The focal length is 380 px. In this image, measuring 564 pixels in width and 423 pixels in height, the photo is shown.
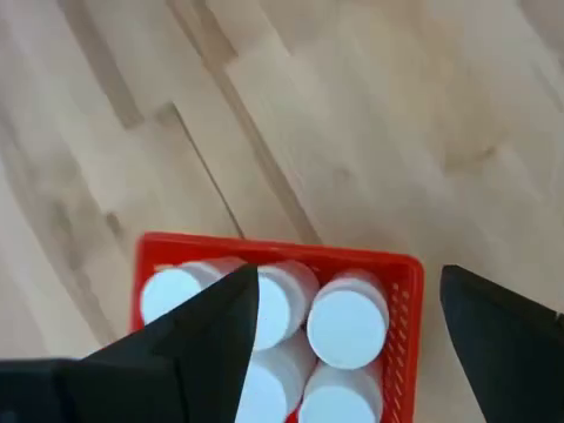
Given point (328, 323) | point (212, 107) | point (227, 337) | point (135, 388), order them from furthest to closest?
point (212, 107) → point (328, 323) → point (227, 337) → point (135, 388)

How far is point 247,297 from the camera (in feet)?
0.298

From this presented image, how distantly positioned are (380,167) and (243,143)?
0.093 metres

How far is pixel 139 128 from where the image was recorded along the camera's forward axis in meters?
0.283

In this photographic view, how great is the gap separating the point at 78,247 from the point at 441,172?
0.260 m

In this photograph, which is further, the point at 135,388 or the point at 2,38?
the point at 2,38

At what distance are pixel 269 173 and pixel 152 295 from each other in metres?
0.113

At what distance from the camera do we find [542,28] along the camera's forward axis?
0.214 m

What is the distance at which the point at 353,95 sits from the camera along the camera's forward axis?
0.798 feet

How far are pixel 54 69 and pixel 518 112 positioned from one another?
0.329 meters

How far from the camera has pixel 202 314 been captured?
0.245 feet

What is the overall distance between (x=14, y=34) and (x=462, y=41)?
0.332 metres

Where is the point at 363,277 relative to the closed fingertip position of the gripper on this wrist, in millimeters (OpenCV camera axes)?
(20, 13, 78)

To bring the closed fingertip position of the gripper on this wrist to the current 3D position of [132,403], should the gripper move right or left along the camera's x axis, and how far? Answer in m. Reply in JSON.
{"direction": "left", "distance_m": 0.038}

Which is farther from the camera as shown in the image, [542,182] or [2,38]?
[2,38]

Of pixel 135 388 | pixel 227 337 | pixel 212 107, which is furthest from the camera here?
pixel 212 107

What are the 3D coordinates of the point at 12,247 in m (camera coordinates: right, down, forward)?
(-0.204, 0.027, 0.307)

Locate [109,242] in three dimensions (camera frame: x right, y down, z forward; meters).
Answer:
(-0.123, 0.023, 0.285)

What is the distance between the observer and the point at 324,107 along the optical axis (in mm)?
248

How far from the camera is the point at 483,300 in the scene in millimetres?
79

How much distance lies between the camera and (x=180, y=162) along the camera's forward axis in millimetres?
273

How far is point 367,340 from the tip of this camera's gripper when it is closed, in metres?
0.069

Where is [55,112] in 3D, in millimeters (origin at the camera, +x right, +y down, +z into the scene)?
(-170, -75, 302)

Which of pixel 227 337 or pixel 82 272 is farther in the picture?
pixel 82 272

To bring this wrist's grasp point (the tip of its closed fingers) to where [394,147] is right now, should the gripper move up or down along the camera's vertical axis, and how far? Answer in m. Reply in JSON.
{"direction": "up", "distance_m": 0.061}

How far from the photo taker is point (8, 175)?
0.311m
